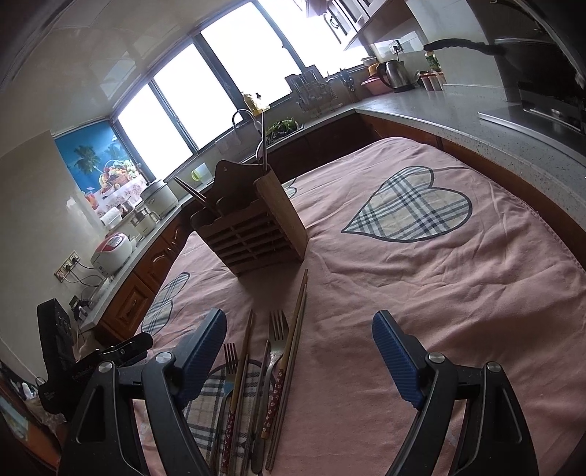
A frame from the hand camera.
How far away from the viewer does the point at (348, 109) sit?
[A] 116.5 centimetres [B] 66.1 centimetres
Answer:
[A]
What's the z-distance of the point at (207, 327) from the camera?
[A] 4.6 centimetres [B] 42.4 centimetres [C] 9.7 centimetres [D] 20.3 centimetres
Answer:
[C]
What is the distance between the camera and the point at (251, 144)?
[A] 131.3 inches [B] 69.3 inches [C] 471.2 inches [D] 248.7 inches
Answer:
[B]
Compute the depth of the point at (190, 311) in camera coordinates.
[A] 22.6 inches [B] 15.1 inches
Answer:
[B]
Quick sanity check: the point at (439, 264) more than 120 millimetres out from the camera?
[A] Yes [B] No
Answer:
[A]
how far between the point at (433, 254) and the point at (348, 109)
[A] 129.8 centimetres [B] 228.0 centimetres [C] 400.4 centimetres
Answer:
[A]
